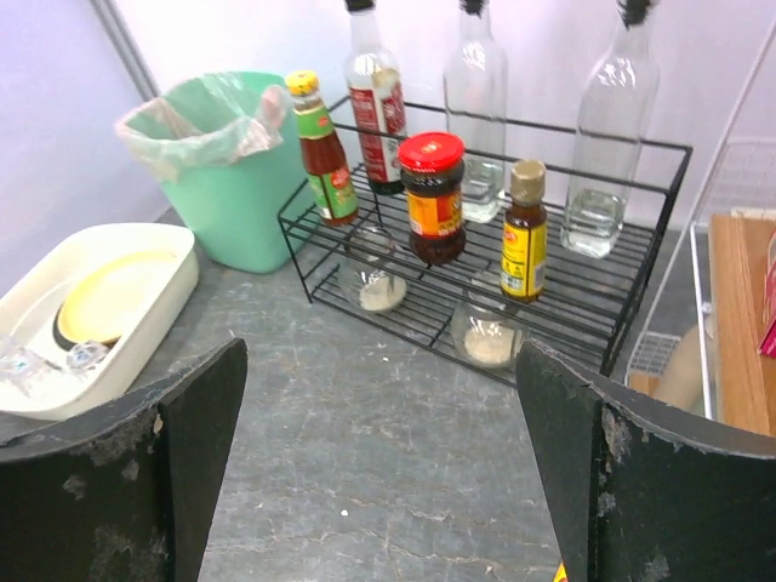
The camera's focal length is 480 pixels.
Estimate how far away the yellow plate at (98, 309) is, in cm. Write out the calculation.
Physical size ≈ 19.4 cm
Edges: (73, 342), (148, 251)
Size in the image = √((148 − 73)² + (342 − 251)²) = 118 px
Distance = focal length × physical size / size in the image = 480 × 19.4 / 118 = 78.9 cm
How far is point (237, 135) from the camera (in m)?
0.610
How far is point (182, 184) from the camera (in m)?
0.667
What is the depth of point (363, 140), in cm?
60.1
